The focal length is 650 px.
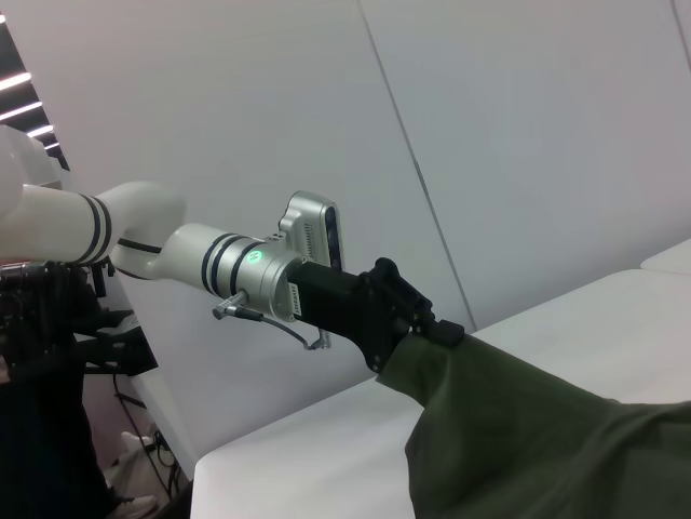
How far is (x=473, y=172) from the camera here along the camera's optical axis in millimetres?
862

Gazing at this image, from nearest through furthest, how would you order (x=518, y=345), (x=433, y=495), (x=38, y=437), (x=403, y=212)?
(x=433, y=495) → (x=518, y=345) → (x=403, y=212) → (x=38, y=437)

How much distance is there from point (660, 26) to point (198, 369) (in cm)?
73.9

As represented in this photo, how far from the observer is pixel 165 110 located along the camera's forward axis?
77.7 centimetres

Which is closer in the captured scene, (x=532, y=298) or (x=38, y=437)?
(x=532, y=298)

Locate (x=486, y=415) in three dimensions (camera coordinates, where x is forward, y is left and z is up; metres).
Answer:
(0.388, -0.079, -0.091)

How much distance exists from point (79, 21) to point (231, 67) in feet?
0.57

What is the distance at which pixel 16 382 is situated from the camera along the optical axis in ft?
4.68

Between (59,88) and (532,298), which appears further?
(532,298)

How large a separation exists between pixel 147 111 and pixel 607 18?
597 mm

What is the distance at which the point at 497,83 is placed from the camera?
0.85 meters

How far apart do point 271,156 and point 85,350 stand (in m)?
1.00

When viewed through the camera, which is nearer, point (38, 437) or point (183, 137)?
point (183, 137)

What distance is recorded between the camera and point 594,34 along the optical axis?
2.832 feet

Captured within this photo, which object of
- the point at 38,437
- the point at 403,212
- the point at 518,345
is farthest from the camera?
the point at 38,437

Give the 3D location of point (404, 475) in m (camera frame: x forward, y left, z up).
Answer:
(0.531, -0.042, -0.173)

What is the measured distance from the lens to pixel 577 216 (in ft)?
2.89

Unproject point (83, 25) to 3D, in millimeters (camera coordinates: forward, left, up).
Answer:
(753, 306, 269)

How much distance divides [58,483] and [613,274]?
4.676ft

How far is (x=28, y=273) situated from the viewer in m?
1.48

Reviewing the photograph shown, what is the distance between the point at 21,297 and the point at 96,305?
12.37 inches

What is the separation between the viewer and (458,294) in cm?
87.3

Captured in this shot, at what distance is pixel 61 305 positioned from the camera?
1553 mm
